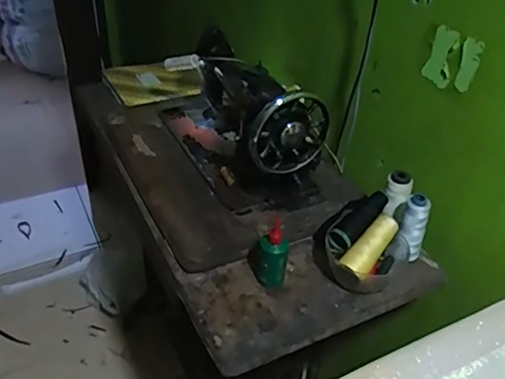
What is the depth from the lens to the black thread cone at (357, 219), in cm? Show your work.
Opposite edges: (384, 194), (330, 249)
Physical size parallel to the image plane ≈ 11.9 cm
Size in the image = sqrt((384 - 330)^2 + (249 - 194)^2) = 77 px
Focal length ≈ 520 px
Depth = focal length * physical size / size in the image = 520 * 11.9 / 77 = 80.4 cm
